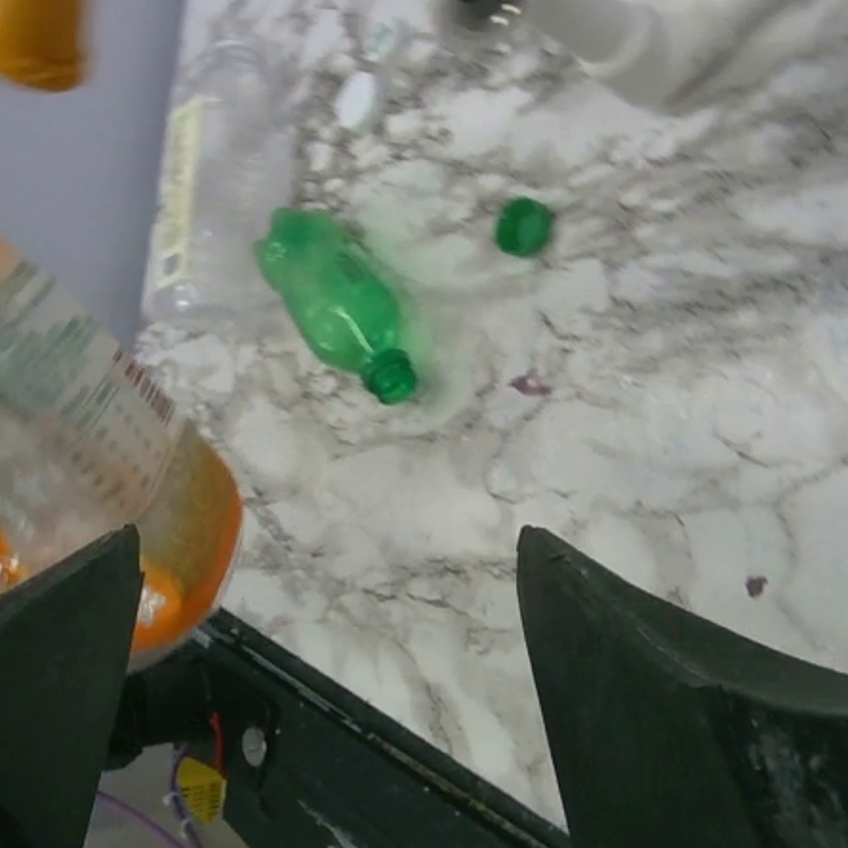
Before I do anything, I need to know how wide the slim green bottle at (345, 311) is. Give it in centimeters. That'd be about 6cm.
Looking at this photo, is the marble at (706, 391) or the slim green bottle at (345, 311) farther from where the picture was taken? That's the slim green bottle.
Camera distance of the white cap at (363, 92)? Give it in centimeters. The depth is 51cm.
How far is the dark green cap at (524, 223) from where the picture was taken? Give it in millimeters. That's 390mm.
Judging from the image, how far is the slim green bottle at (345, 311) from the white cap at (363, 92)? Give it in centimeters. About 18cm.
